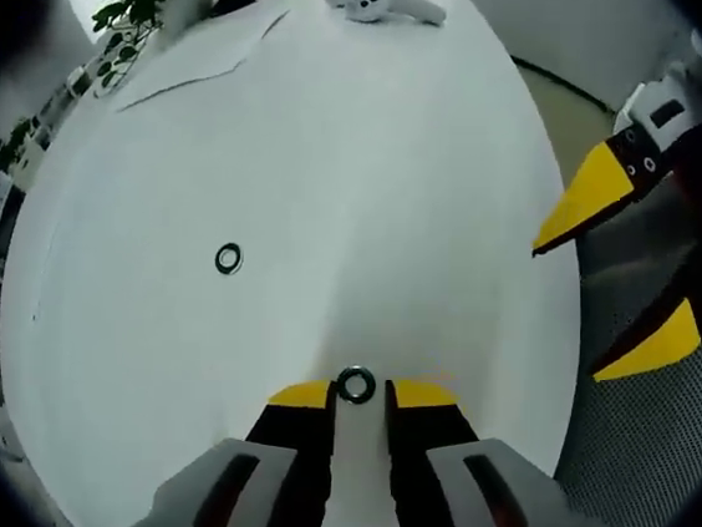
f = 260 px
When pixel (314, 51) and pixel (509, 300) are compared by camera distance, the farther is pixel (314, 51).
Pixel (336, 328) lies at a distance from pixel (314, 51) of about 27 centimetres.
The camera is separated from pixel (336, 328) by 13 centimetres.
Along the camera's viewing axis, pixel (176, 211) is 16 centimetres out.
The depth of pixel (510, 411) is 11 centimetres.
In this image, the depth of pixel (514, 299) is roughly 13 centimetres.
